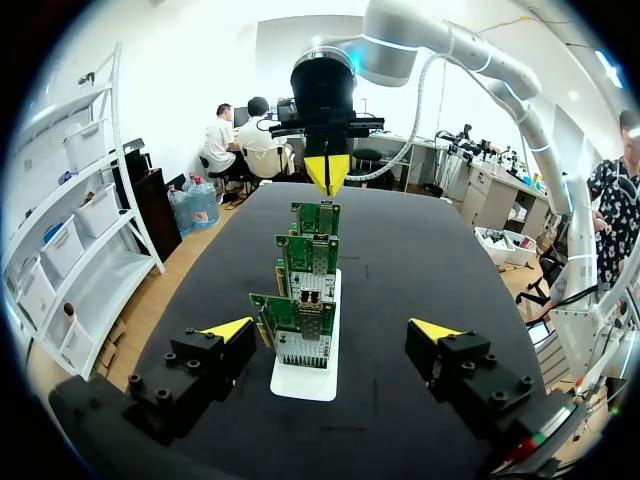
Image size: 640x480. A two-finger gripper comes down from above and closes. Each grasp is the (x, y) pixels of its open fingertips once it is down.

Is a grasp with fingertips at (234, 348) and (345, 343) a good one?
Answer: No

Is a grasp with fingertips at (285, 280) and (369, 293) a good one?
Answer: No

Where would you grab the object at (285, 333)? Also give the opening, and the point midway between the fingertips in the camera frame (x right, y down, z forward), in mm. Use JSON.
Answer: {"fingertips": [[246, 305], [345, 337]], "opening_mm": 89, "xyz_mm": [-30, 62, 159]}

